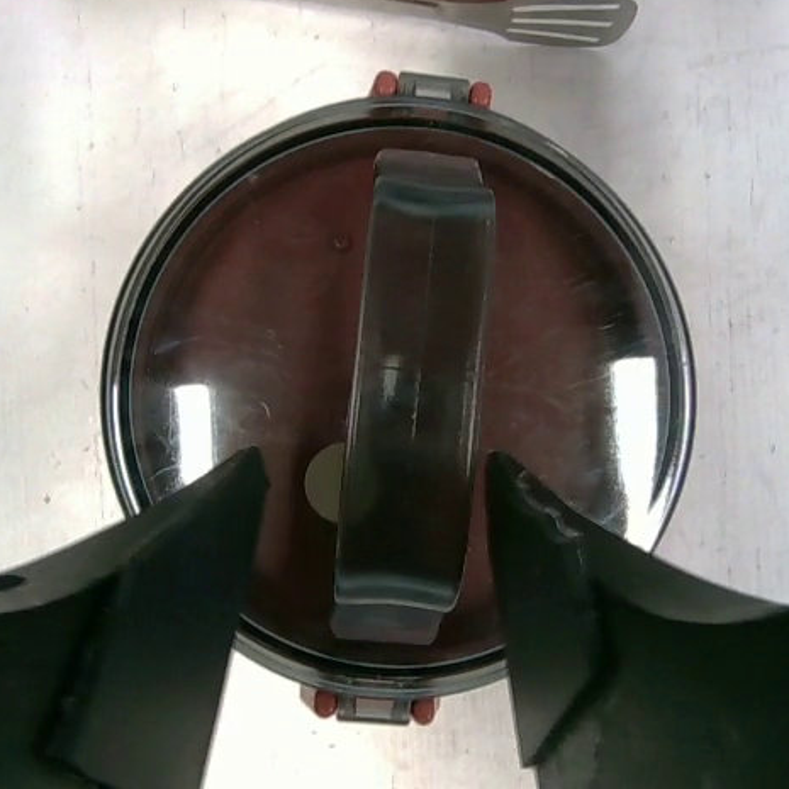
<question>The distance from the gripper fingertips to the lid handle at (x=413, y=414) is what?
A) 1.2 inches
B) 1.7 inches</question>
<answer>A)</answer>
